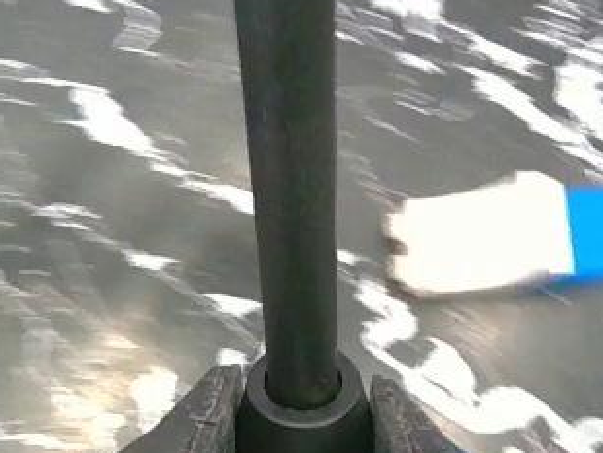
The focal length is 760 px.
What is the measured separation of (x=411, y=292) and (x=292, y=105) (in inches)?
8.00

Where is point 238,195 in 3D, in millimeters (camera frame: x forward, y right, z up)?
(286, -23, 11)

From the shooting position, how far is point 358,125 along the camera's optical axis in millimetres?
300

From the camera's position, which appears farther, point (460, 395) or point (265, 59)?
point (460, 395)

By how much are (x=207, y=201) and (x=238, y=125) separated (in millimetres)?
32

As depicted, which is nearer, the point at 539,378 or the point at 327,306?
the point at 327,306

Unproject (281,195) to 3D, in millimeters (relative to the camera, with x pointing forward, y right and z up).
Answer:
(99, -3, 4)

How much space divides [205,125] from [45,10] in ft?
0.238

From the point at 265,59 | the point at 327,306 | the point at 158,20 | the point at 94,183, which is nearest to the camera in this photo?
the point at 265,59

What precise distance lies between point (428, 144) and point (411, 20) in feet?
0.174

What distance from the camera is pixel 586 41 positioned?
0.327m

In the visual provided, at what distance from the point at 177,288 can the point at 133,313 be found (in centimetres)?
1.8

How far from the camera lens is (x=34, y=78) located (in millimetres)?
285

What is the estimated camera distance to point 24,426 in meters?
0.253

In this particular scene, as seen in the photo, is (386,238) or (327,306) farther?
(386,238)

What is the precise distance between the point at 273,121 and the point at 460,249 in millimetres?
197

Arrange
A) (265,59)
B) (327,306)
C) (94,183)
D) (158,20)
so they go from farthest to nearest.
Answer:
1. (158,20)
2. (94,183)
3. (327,306)
4. (265,59)

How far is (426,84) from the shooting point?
0.310m

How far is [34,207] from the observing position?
27.2cm

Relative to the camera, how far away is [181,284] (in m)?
0.274

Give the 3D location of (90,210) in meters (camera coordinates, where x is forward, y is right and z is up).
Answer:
(0.275, -0.075, 0.005)

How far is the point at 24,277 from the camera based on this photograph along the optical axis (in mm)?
265

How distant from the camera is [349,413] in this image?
119 mm
